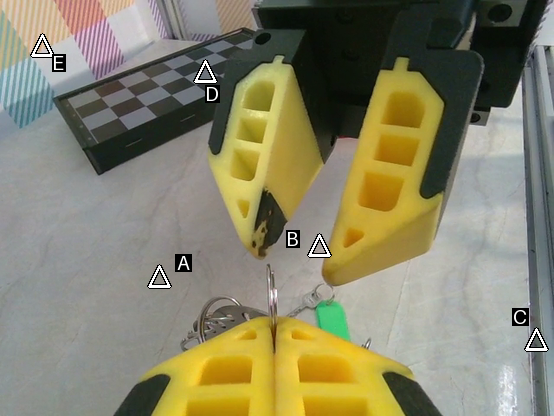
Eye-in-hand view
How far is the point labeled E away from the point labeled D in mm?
292 mm

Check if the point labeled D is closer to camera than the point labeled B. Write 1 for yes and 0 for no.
0

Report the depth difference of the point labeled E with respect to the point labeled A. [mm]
246 mm

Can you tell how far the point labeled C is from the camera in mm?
246 mm

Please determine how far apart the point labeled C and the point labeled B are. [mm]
179 mm

